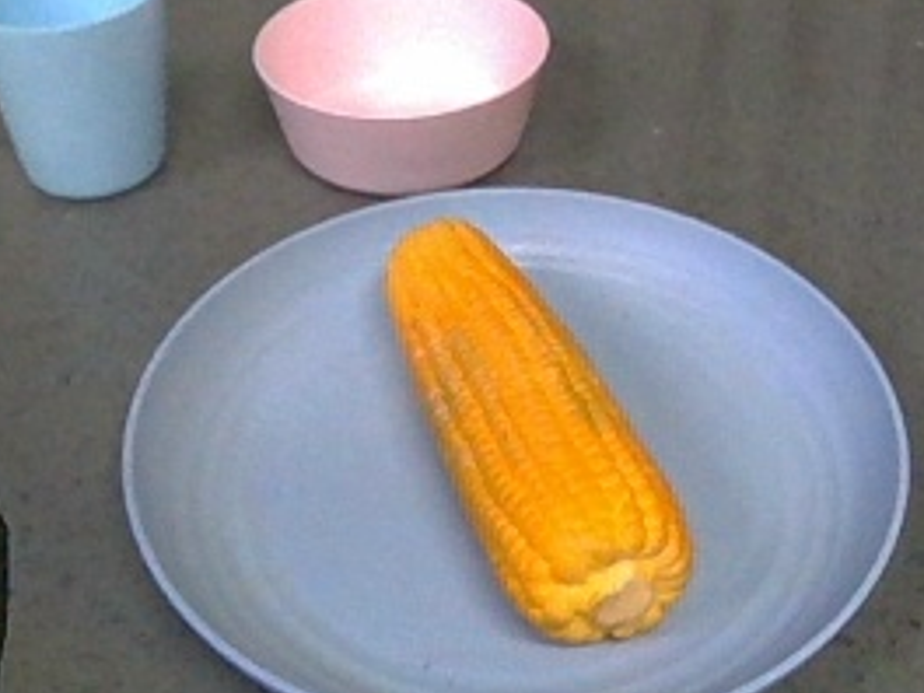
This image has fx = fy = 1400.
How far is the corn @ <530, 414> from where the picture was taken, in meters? 0.375 meters
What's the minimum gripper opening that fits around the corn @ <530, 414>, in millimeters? 50 millimeters
